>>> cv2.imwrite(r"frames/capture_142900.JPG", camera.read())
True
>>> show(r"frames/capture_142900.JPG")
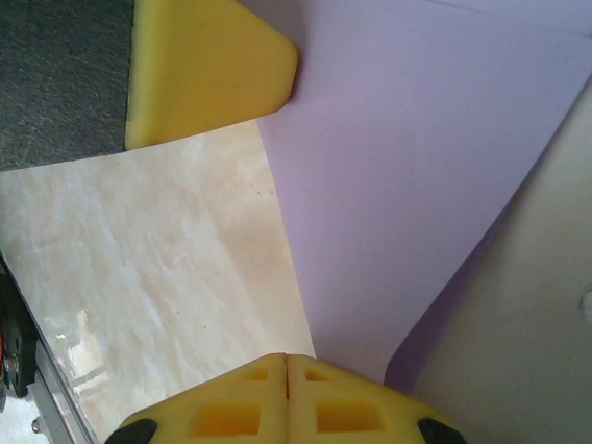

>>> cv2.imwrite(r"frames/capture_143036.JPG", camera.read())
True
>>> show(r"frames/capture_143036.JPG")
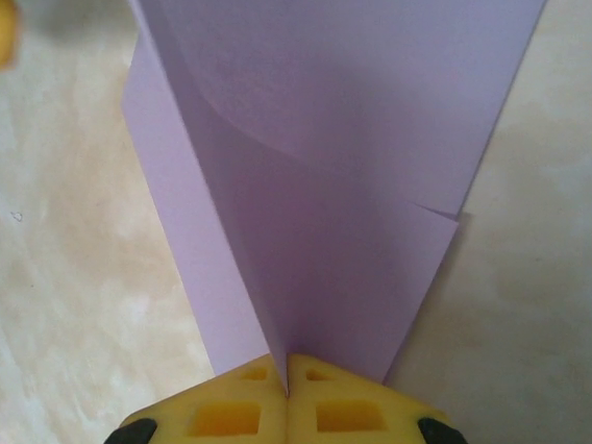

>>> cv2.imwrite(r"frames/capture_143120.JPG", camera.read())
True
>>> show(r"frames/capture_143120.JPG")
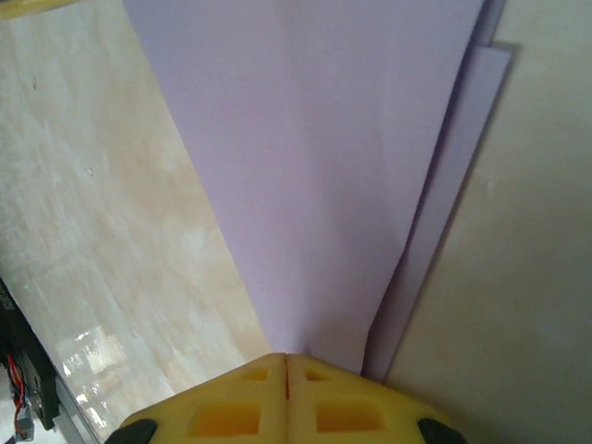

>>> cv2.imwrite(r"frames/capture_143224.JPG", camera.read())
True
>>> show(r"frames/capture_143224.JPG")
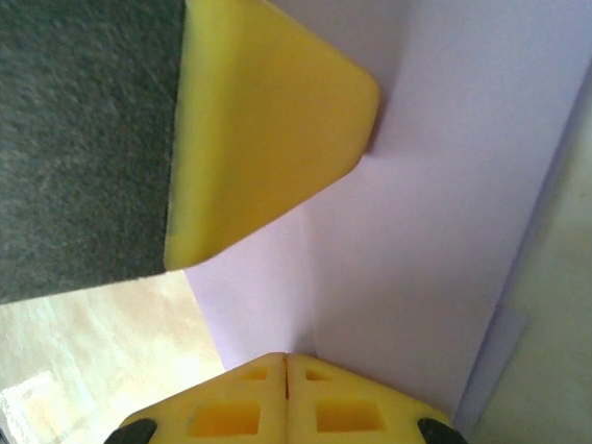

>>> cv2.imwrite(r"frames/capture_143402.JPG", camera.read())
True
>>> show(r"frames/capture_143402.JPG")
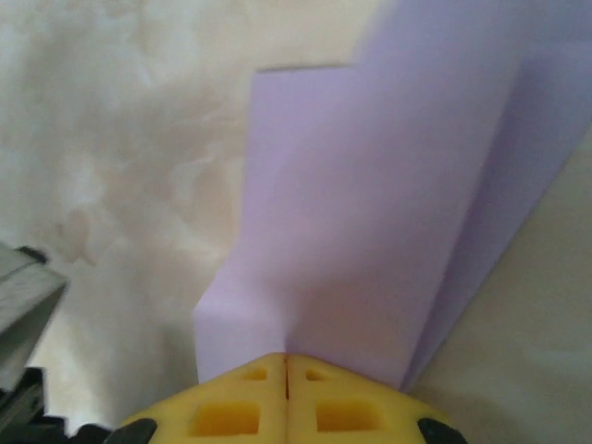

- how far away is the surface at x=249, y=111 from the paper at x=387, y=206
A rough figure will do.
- about 0.05 m
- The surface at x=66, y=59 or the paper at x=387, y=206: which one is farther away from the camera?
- the surface at x=66, y=59
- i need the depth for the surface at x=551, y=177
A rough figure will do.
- about 0.07 m
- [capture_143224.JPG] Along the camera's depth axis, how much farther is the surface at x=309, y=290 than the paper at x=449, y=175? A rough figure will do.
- about 0.02 m
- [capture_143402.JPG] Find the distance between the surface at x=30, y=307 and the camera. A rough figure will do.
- about 0.09 m
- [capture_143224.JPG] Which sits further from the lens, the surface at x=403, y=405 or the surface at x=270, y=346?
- the surface at x=270, y=346
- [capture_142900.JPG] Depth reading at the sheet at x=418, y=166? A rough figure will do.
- about 0.08 m
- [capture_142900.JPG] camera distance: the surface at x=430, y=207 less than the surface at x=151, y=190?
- yes
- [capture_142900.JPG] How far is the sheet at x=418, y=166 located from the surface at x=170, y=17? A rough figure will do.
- about 0.05 m
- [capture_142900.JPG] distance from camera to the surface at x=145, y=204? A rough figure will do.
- about 0.15 m
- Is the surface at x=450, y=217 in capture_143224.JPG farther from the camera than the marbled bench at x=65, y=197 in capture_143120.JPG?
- no
